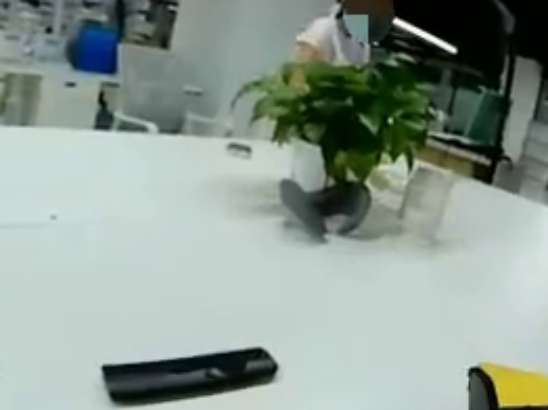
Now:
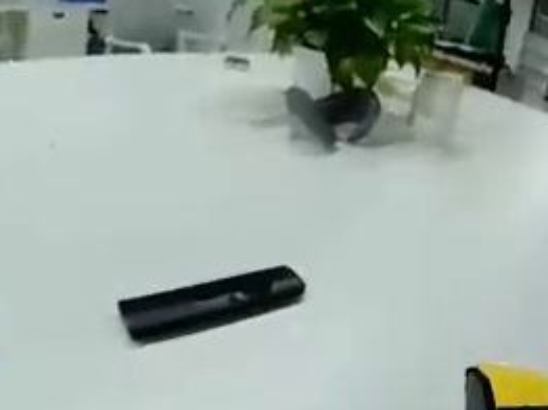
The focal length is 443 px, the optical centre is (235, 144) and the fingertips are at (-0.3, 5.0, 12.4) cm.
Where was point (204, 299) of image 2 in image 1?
[182, 373]
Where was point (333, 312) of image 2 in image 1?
[308, 392]
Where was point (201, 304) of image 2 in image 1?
[178, 376]
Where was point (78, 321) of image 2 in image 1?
[63, 380]
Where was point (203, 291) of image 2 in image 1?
[182, 365]
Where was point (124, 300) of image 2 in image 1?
[107, 365]
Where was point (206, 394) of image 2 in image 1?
out of view
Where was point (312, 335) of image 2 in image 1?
out of view
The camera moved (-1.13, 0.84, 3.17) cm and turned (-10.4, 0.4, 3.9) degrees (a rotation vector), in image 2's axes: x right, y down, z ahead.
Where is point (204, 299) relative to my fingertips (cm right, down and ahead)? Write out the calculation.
Same point in image 1: (182, 373)
Lens distortion: too large to triangulate
Depth by eye ~ 33.3 cm
Right of the camera ~ -2.4 cm
Down from the camera ~ 12.2 cm
Offset = (right, down, depth) - fingertips = (-2.4, 12.2, 33.3) - (-0.3, 5.0, 12.4) = (-2.1, 7.2, 20.9) cm
Would closing now pinch that exact spot? no
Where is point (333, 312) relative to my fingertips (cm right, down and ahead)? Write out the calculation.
Same point in image 1: (308, 392)
Lens distortion: too large to triangulate
Depth by eye ~ 35.3 cm
Right of the camera ~ 8.4 cm
Down from the camera ~ 14.3 cm
Offset = (right, down, depth) - fingertips = (8.4, 14.3, 35.3) - (-0.3, 5.0, 12.4) = (8.7, 9.3, 22.9) cm
Would closing now pinch that exact spot? no
